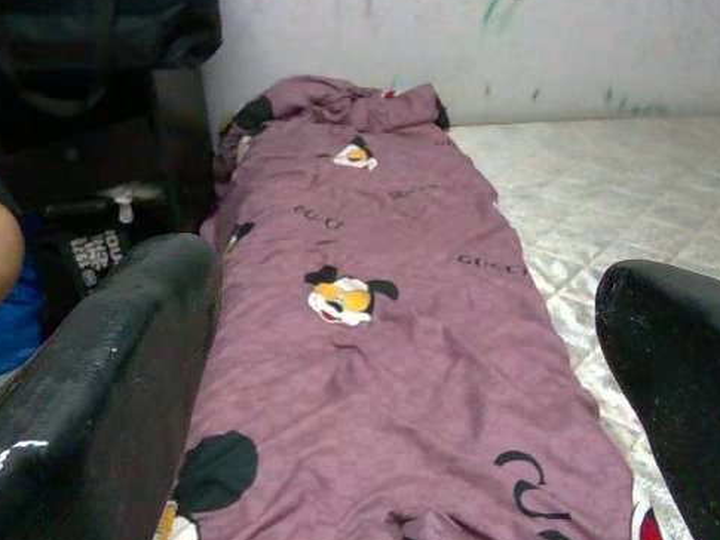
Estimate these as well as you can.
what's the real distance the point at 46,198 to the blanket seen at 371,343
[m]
0.715 m
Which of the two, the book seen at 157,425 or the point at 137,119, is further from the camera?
I can't see the book here.
